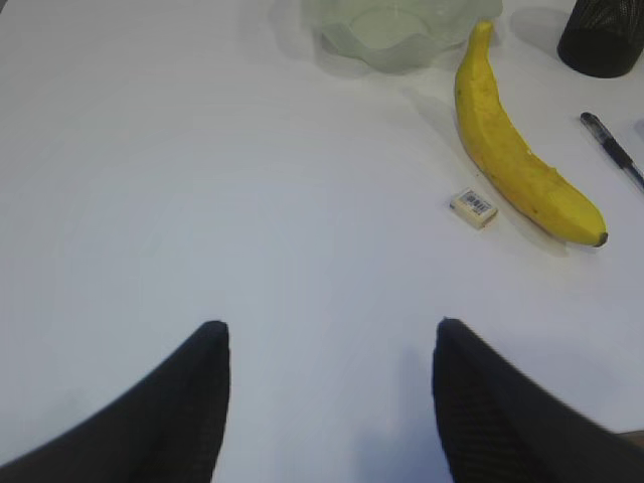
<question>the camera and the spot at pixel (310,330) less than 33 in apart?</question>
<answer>yep</answer>
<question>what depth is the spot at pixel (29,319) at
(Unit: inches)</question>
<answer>14 in</answer>
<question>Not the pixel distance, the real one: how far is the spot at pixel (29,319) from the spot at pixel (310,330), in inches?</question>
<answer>8 in</answer>
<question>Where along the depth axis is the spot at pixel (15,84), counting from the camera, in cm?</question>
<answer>52 cm</answer>
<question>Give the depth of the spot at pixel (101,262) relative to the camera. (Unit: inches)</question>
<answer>16 in</answer>
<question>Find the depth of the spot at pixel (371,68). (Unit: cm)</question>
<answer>53 cm</answer>
